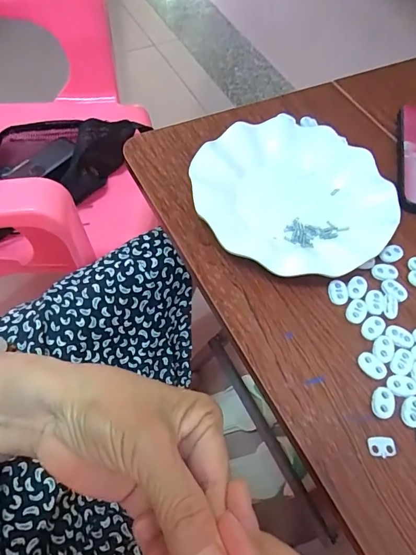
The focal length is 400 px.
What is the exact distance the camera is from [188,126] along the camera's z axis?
17.38 inches

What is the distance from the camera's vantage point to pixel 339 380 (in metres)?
0.307

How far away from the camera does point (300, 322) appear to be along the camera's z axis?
0.330 m

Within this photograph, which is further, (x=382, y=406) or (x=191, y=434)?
(x=382, y=406)

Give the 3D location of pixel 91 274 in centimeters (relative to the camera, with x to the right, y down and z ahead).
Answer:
(-13.6, -0.3, 46.6)

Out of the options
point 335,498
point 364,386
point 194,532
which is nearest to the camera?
point 194,532

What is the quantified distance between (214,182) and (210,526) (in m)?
0.293

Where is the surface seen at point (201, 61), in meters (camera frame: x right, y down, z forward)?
(-0.023, -0.814, 1.513)

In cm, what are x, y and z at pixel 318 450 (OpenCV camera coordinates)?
(7.8, 12.2, 28.4)

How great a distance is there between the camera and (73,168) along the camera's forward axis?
24.99 inches

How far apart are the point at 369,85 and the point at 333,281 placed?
0.325 metres

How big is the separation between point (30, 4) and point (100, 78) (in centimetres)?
24.3

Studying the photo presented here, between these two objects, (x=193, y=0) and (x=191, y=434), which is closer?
(x=191, y=434)

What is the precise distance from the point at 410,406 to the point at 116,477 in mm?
216

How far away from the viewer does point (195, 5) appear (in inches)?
65.47

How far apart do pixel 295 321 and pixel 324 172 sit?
0.177m

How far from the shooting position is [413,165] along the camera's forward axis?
16.77 inches

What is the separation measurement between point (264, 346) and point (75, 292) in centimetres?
23.5

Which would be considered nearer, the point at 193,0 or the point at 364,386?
the point at 364,386

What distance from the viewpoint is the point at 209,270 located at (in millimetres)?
351

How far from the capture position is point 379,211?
375mm

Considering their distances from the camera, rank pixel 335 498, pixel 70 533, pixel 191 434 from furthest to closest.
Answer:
pixel 70 533, pixel 335 498, pixel 191 434

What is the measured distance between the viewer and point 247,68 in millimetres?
1431
